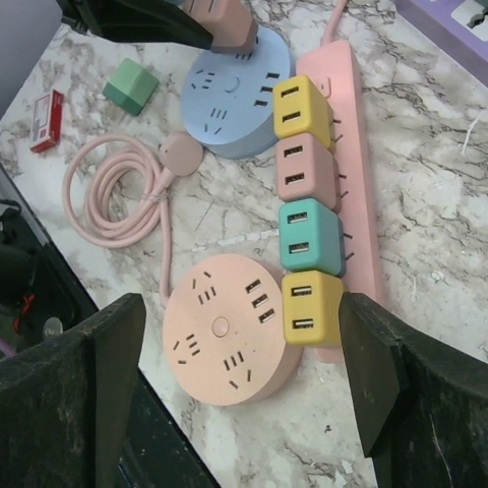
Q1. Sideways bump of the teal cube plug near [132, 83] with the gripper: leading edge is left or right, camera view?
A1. left

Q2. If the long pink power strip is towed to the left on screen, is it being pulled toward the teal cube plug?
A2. yes

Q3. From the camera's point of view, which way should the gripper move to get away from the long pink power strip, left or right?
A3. left

